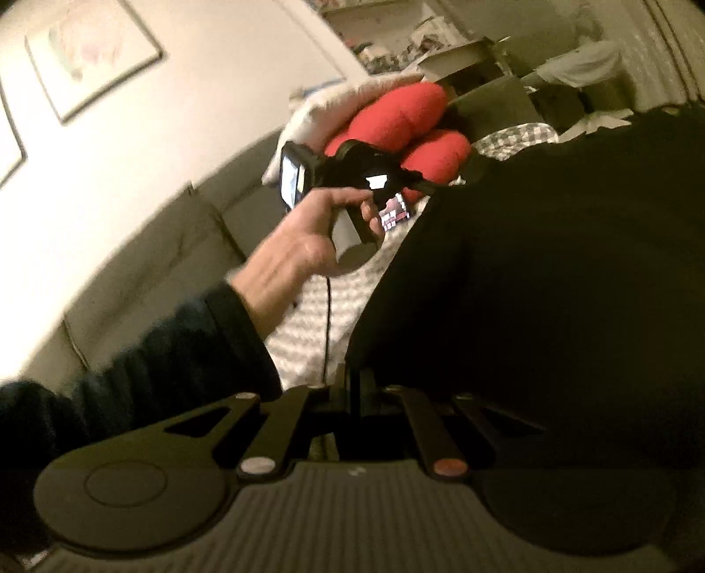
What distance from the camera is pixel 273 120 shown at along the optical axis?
111.0cm

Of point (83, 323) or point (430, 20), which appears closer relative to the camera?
point (83, 323)

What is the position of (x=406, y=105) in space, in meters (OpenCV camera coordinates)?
(0.105, -0.378, 0.575)

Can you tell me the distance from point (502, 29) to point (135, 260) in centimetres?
178.8

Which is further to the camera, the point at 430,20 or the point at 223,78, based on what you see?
the point at 430,20

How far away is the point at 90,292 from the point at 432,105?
99.8 centimetres

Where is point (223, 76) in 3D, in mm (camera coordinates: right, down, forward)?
(-516, -851, 1004)

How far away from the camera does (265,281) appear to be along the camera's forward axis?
0.912 ft

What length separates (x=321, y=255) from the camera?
29.2cm

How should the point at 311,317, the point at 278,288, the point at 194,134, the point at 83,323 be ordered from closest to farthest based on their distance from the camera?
the point at 278,288
the point at 311,317
the point at 83,323
the point at 194,134

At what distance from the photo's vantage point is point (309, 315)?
20.90 inches

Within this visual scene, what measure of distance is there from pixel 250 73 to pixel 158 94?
383mm

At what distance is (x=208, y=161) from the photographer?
99.4cm

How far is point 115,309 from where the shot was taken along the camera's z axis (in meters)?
0.715

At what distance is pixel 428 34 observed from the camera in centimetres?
146.5

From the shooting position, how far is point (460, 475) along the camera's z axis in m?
0.054

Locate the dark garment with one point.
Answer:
(550,273)

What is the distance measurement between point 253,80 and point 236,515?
1.410 m
